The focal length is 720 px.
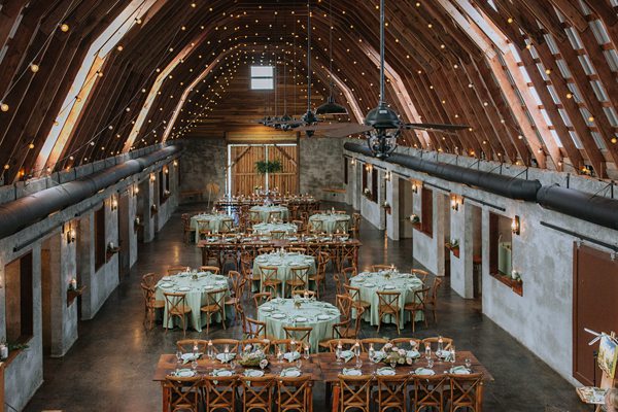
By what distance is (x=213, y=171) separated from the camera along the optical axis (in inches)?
1481

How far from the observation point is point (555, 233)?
12258 mm

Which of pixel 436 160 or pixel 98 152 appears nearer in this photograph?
pixel 98 152

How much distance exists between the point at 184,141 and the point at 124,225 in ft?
53.6

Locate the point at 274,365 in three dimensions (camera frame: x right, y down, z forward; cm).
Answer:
(-47, 217, 979)

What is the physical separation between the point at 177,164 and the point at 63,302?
22.7 meters

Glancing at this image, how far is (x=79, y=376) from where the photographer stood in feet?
38.6

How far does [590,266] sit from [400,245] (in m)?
13.9

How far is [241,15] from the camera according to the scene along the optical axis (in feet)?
72.2

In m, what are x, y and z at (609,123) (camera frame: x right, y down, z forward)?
(4.09, -1.13, 9.78)

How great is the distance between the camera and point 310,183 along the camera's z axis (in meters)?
38.2

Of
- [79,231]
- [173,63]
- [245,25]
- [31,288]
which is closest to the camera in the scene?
[31,288]

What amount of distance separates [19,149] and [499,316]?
9.83m

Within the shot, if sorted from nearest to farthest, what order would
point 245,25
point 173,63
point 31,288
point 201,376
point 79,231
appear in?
1. point 201,376
2. point 31,288
3. point 79,231
4. point 173,63
5. point 245,25

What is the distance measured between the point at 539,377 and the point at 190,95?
1918 cm

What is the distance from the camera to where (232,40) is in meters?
26.2

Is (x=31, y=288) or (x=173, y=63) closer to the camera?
(x=31, y=288)

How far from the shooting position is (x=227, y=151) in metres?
37.3

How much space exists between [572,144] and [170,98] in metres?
14.3

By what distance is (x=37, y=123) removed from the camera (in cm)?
1022

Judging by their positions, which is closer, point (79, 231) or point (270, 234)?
point (79, 231)

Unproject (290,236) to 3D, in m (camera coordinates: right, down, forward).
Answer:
(-0.53, 0.89, 21.05)

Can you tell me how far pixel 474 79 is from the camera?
44.5 feet
